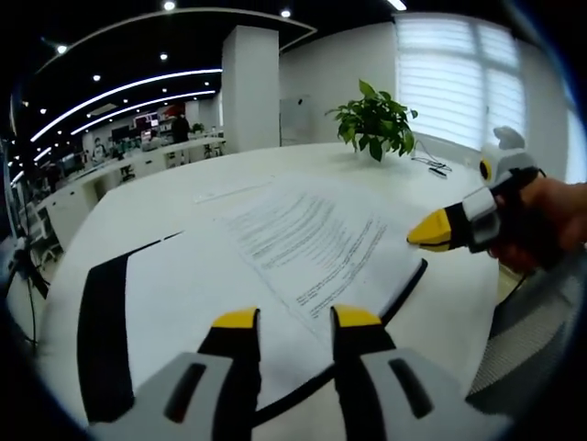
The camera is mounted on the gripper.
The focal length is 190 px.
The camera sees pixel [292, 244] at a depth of 26 cm.
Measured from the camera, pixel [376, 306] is 17 cm away.
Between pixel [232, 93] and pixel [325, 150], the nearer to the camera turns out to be pixel [325, 150].
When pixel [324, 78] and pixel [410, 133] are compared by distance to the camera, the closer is pixel [410, 133].
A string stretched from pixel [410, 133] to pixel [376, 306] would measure 78 cm.
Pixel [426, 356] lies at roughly 12 cm from the camera.
